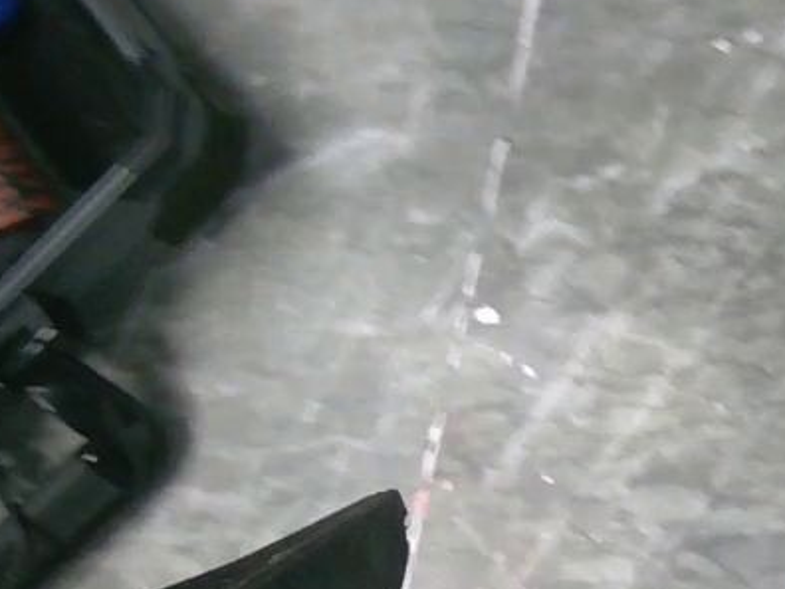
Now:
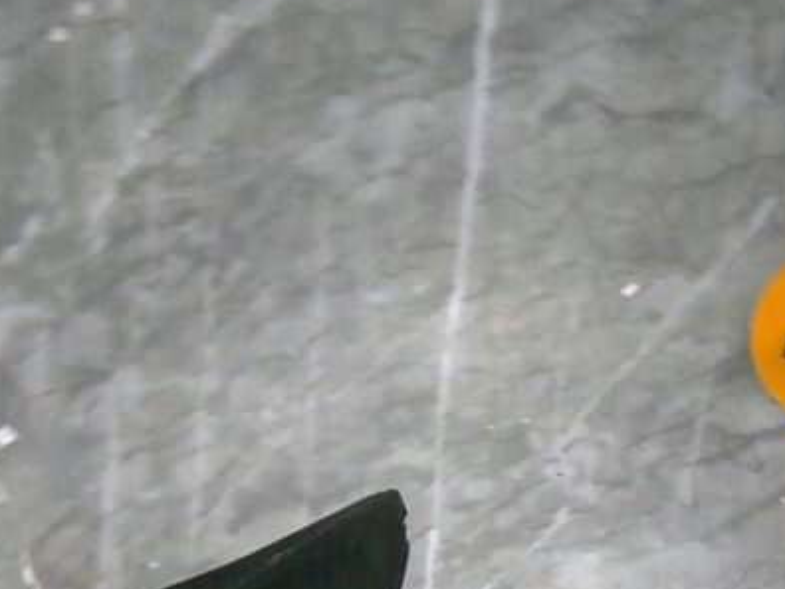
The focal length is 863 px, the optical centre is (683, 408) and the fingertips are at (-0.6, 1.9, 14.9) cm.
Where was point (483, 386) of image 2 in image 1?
out of view
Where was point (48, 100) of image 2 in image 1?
[684, 86]
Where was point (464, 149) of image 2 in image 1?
out of view
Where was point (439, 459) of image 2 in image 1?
out of view
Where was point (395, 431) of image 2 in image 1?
out of view
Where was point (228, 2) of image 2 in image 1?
out of view
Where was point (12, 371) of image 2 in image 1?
[525, 270]
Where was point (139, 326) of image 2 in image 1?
[653, 286]
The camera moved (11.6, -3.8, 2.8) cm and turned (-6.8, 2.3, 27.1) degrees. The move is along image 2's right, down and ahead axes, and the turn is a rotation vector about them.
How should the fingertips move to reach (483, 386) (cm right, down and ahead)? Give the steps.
Match in image 1: out of view, so can't triangulate
Depth: about 24.8 cm
Right of the camera = (x - centre x) * depth / focal length = (483 - 683) * 24.8 / 863 = -5.7 cm
Down from the camera = (y - centre y) * depth / focal length = (386 - 408) * 24.8 / 863 = -0.6 cm
Offset = (right, down, depth) - fingertips = (-5.7, -0.6, 24.8) - (-0.6, 1.9, 14.9) = (-5.1, -2.5, 9.9) cm
Between the fingers? no
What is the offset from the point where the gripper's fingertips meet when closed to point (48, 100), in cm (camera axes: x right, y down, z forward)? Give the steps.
Match in image 1: (684, 86)
Lens distortion: small
With the camera's turn undone = (684, 86) rotated by (6.8, -2.3, -27.1) degrees = (470, 11)
Disparity in x = 470 - 48 = 422 px
Pixels from centre = 470 - 683 = -213 px
Depth = (focal length * move right - pixels from centre * move ahead) / disparity = (863 * 11.6 - (-213) * 2.8) / 422 = (10010.8 - (-596.4)) / 422 = 10607.2 / 422 = 25.1 cm
Right of the camera: about -18.7 cm
Down from the camera: about -9.1 cm
Offset = (right, down, depth) - fingertips = (-18.7, -9.1, 25.1) - (-0.6, 1.9, 14.9) = (-18.1, -11.0, 10.2) cm
Between the fingers? no
